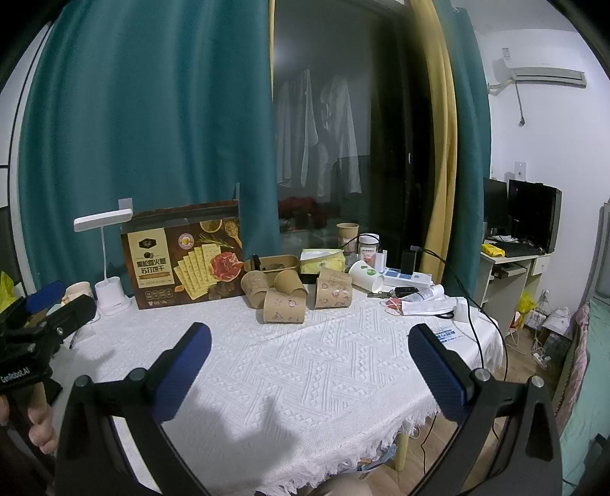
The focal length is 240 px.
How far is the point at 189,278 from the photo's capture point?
0.555m

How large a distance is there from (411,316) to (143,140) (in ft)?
2.769

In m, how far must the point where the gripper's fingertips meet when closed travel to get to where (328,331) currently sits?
0.361

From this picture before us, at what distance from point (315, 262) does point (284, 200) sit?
24.03 inches

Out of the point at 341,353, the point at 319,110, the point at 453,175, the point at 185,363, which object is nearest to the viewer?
the point at 185,363

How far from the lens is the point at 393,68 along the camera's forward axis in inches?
36.71

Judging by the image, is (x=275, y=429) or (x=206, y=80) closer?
(x=275, y=429)

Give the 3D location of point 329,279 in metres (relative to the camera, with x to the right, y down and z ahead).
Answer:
(0.049, 0.057, 0.552)

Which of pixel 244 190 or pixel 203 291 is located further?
pixel 244 190

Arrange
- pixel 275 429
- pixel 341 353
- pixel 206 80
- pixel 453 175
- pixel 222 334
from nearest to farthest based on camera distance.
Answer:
1. pixel 275 429
2. pixel 341 353
3. pixel 222 334
4. pixel 206 80
5. pixel 453 175

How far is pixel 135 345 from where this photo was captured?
14.84 inches

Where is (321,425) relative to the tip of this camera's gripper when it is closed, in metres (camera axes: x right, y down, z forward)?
(0.017, 0.193, 0.126)

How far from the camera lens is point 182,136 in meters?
0.542

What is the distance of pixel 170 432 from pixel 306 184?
1247 mm

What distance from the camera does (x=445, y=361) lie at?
0.241ft

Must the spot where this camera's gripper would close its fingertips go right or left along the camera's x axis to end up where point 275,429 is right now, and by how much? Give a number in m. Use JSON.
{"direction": "left", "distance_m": 0.046}

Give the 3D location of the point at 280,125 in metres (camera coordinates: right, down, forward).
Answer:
(-0.139, -0.655, 1.044)

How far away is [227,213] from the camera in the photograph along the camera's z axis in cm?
55.6

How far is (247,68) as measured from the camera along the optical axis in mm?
479

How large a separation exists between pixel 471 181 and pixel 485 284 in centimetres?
51.8

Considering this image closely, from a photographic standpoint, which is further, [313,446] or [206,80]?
[206,80]

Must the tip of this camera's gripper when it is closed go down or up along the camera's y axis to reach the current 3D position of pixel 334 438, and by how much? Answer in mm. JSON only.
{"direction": "down", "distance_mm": 200}

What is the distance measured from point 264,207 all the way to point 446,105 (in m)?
0.899

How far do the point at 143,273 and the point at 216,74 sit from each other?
60.0cm

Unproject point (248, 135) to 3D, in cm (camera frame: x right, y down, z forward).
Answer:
(-16.7, -33.1, 57.2)

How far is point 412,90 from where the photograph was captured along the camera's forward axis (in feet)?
3.050

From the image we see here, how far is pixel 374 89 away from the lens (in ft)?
3.639
